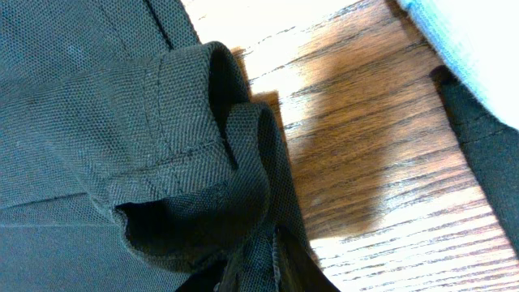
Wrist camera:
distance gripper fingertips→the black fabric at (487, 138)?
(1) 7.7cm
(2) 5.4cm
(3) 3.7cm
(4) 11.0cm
1
